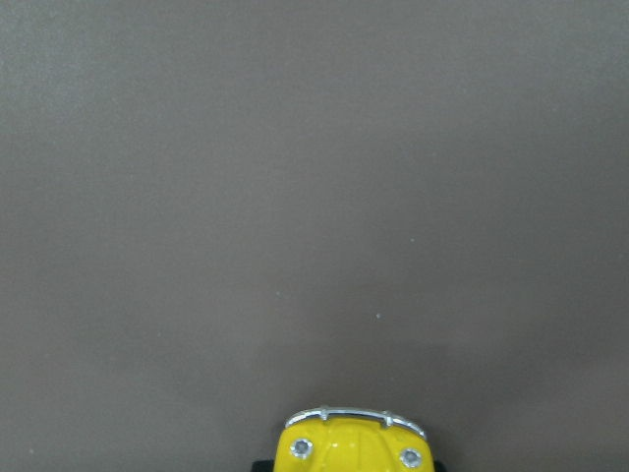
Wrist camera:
From this vantage point, how far off is point column 571, row 410?
Answer:
15.9 centimetres
What's the camera depth reading for point column 115, row 274?
Answer:
15.7 centimetres
Compute the depth of point column 314, row 179 in camera coordinates.
Answer:
15.7 centimetres
What distance is point column 426, row 366 from the camera at?
Answer:
15.8 centimetres
What is the distance between the camera and point column 519, row 294?
Answer:
15.9 centimetres
depth of point column 486, row 122
Answer:
15.8 centimetres
How far off is point column 475, row 109 from whoever took this picture?
Answer:
15.8 centimetres
Kindly provide the distance between point column 475, row 109 and point column 426, row 366.
Answer:
9.0 centimetres
